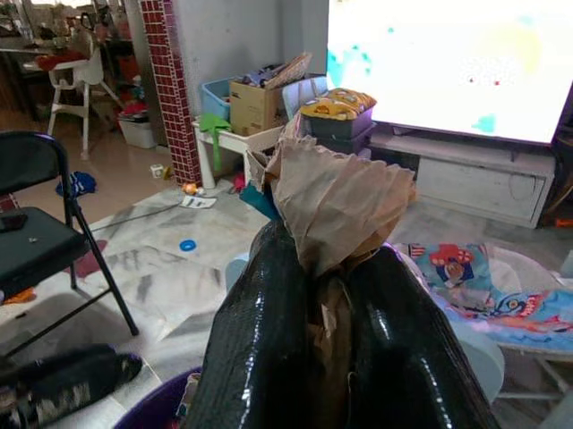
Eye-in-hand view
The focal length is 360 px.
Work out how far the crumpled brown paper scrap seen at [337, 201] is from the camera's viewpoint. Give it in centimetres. Somewhere near 6.8 centimetres.
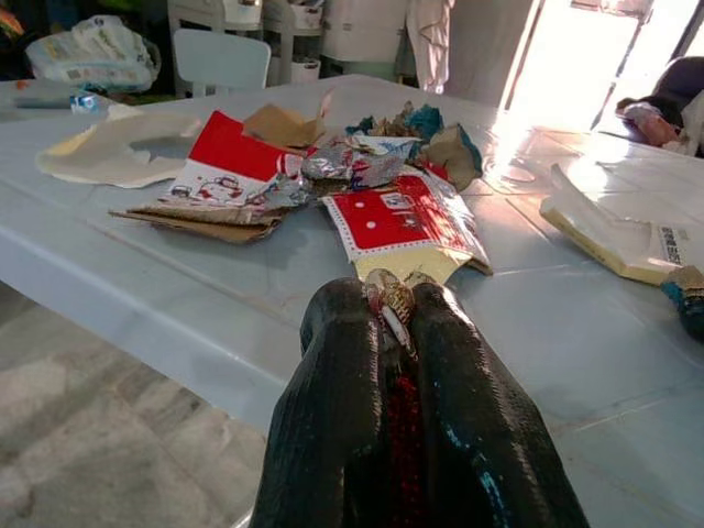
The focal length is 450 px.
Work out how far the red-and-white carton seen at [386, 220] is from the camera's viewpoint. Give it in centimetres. Somewhere near 27.2 centimetres.
